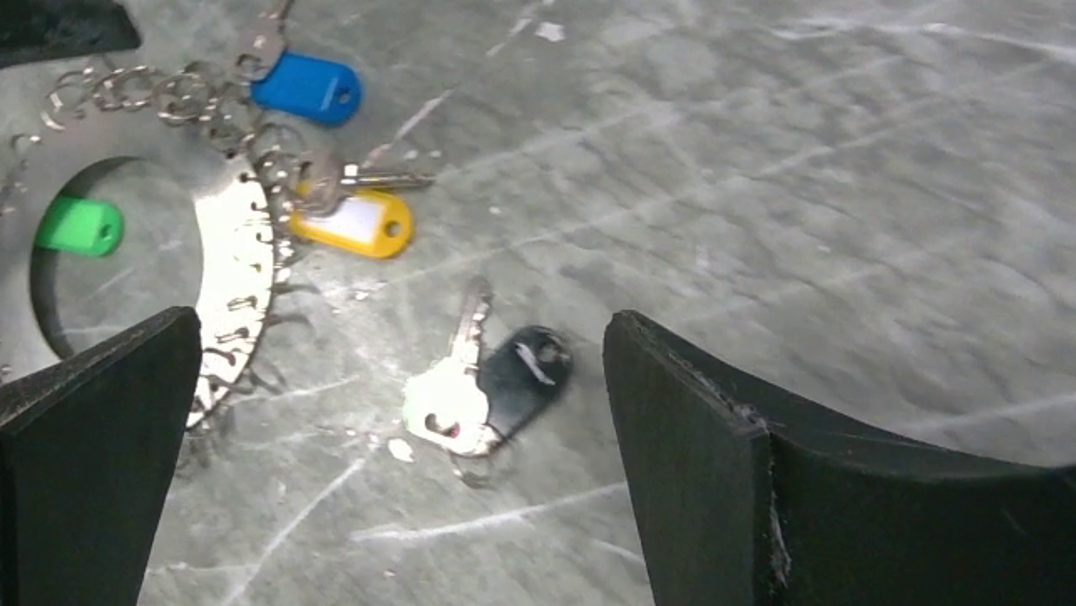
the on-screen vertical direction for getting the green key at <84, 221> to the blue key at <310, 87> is up
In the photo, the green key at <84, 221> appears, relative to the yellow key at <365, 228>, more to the left.
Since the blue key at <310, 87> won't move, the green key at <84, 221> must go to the right in the image to meet it.
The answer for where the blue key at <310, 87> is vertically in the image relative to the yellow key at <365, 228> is up.
